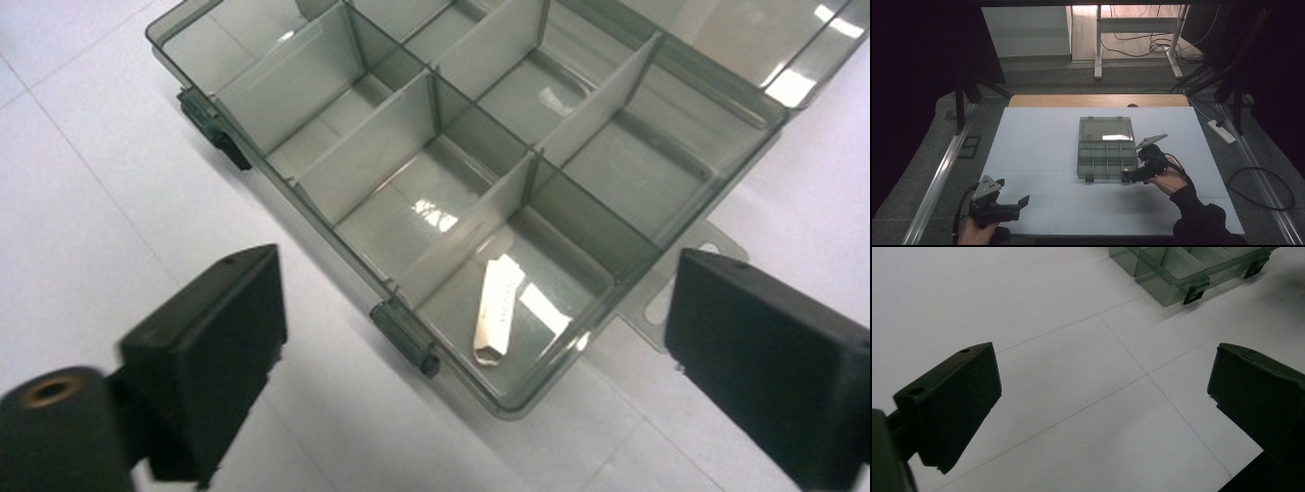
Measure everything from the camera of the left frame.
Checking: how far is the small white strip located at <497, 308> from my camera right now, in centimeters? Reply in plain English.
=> Approximately 15.9 centimetres.
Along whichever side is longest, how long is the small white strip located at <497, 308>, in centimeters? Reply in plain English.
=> It's 4.2 centimetres long.
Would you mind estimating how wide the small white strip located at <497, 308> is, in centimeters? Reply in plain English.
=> I'd put it at 1.2 centimetres.
